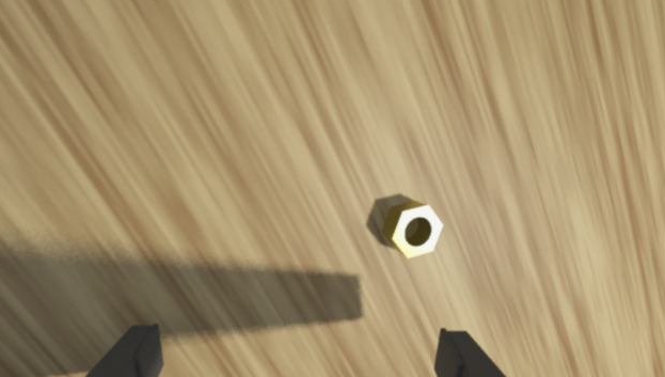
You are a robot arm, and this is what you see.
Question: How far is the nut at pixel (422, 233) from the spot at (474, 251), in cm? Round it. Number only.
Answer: 3

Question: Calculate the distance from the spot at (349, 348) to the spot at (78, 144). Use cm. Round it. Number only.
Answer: 11

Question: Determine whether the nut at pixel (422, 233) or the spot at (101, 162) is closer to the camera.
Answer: spot at (101, 162)

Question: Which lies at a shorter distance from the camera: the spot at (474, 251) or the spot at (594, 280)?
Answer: spot at (474, 251)

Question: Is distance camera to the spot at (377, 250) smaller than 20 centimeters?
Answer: Yep

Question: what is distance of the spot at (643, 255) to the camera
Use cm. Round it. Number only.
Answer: 19

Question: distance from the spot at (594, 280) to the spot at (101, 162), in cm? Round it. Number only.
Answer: 19

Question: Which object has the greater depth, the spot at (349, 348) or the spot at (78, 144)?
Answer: spot at (349, 348)

